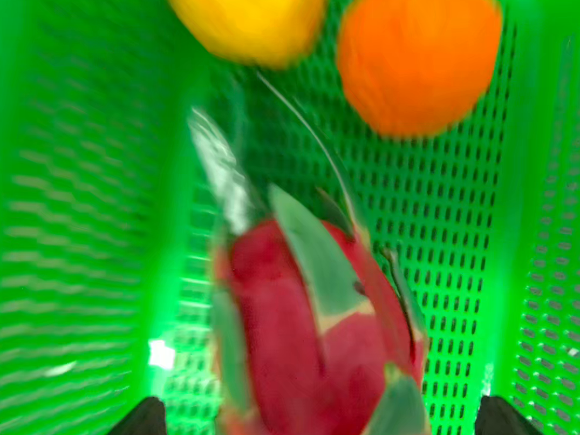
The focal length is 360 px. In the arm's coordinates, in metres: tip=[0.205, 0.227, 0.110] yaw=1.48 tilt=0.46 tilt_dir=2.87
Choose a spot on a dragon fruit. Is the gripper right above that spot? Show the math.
Dragon fruit: at (311, 328)
Spot straight below the gripper: (329, 374)
Offset right in the picture: about -0.006 m
Offset up in the picture: about 0.011 m
Picture right, in the arm's axes = (cos(yaw), sin(yaw)) = (cos(1.48), sin(1.48)) = (0.091, 0.996)
Picture up, in the arm's axes = (-sin(yaw), cos(yaw)) = (-0.996, 0.091)
Move = offset right * picture right + offset up * picture up = -0.006 * (0.091, 0.996) + 0.011 * (-0.996, 0.091) = (-0.012, -0.005) m
New position = tip + move = (0.205, 0.227) + (-0.012, -0.005) = (0.193, 0.222) m
Distance to move = sqrt((-0.012)^2 + (-0.005)^2) = 0.013 m
Lined up (within 0.02 m)? 0.013 < 0.02, so yes
